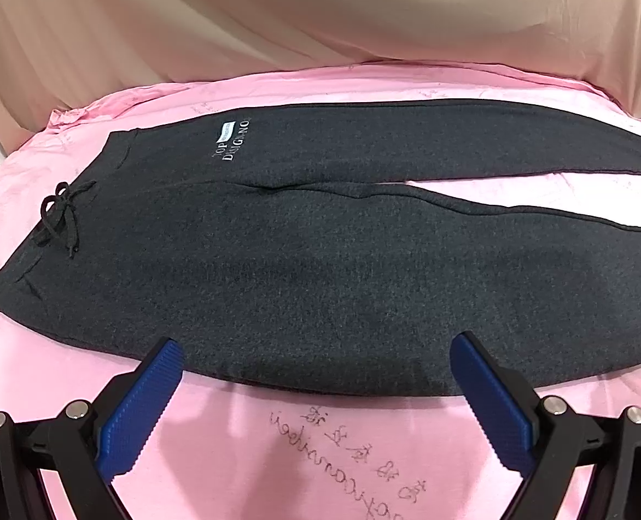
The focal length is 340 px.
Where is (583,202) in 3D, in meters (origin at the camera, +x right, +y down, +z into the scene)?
(0.278, -0.056, 0.271)

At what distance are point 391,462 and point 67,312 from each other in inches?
9.98

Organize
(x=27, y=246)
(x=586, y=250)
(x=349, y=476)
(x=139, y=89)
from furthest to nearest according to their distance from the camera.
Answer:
(x=139, y=89) → (x=27, y=246) → (x=586, y=250) → (x=349, y=476)

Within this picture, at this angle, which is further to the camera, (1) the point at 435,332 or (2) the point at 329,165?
(2) the point at 329,165

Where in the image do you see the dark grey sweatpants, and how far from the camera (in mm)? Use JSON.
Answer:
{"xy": [317, 256], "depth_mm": 246}

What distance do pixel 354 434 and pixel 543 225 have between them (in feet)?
0.76

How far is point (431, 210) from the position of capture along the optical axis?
0.27 m

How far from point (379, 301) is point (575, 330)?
0.477 feet

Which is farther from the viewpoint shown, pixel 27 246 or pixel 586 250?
pixel 27 246

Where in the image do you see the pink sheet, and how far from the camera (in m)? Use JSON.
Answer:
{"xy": [262, 485], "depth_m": 0.148}

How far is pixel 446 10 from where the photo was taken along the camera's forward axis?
1.076ft

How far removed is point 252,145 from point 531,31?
436 millimetres

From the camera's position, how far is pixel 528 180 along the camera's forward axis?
29.8cm

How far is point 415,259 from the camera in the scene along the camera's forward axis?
9.30 inches

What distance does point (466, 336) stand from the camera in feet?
0.36

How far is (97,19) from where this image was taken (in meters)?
0.36

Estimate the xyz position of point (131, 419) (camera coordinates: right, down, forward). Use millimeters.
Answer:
(-50, 44, 73)

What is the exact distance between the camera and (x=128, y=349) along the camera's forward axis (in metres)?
0.20

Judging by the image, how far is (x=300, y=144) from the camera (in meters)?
0.36
